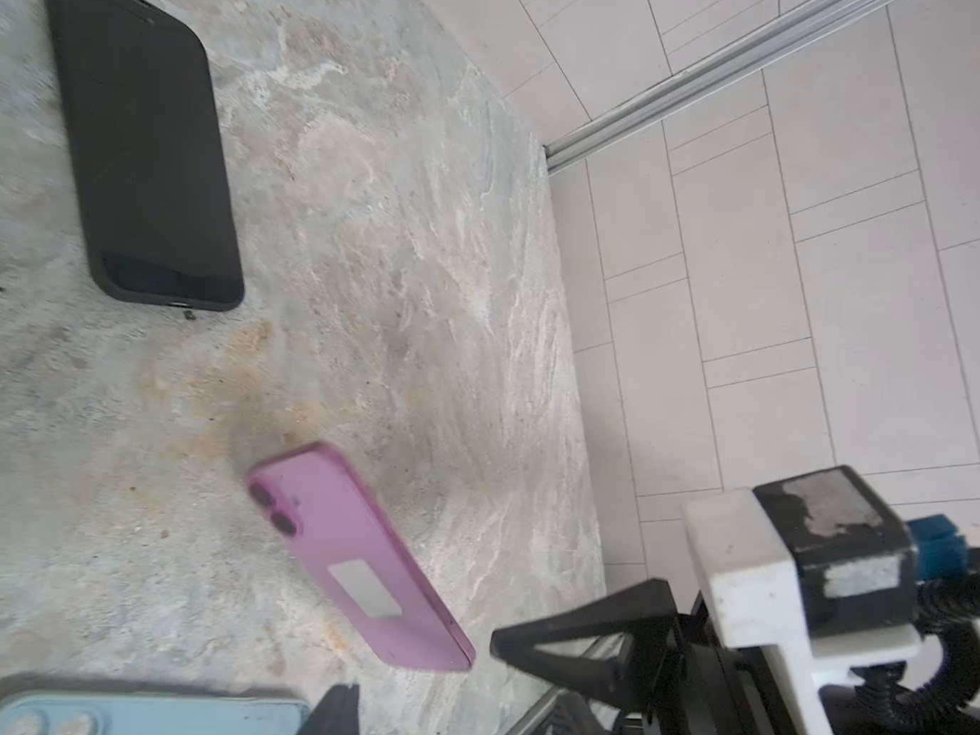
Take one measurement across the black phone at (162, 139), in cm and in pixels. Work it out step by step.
True span ≈ 8.1 cm
Edge pixels: (71, 154), (219, 130)
Span in pixels = √((219 - 71)² + (154 - 130)²) = 150 px
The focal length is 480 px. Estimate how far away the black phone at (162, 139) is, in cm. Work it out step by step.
Distance from the camera = focal length · true span / span in pixels = 480 · 8.1 / 150 = 25.9 cm
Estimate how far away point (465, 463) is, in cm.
45.1
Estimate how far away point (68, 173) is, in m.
0.221
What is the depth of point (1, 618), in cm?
18.0
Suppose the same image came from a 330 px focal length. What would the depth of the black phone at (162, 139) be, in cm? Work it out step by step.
Distance from the camera = focal length · true span / span in pixels = 330 · 8.1 / 150 = 17.8 cm
